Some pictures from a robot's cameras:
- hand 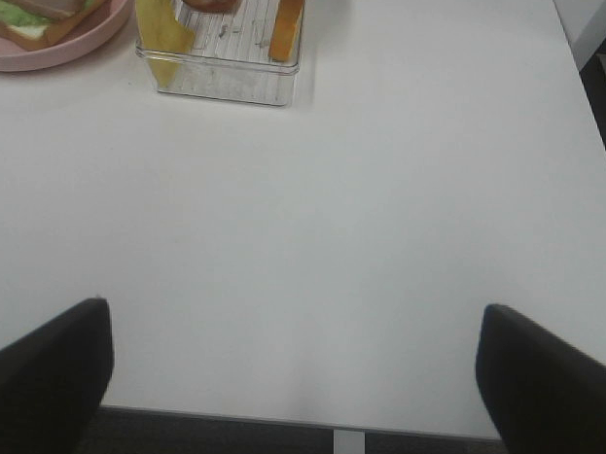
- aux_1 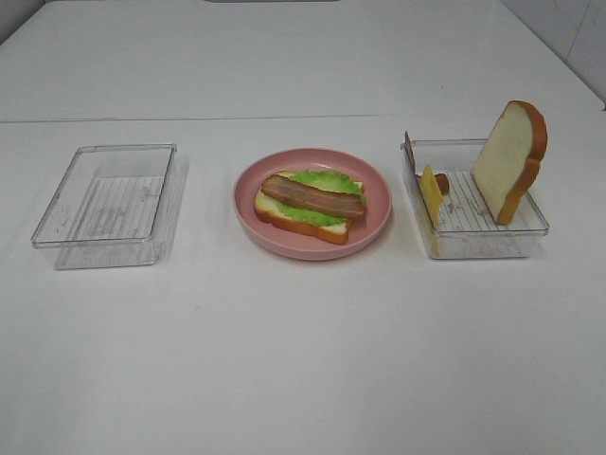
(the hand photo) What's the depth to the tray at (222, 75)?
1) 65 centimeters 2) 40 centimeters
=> 2) 40 centimeters
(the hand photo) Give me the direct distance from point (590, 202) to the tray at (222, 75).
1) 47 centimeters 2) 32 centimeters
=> 2) 32 centimeters
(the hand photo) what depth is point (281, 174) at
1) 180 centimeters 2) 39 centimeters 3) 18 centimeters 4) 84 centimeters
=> 2) 39 centimeters
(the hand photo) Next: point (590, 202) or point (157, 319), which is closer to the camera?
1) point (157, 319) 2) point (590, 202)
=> 1) point (157, 319)
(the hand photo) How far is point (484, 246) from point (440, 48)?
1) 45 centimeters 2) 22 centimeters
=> 2) 22 centimeters
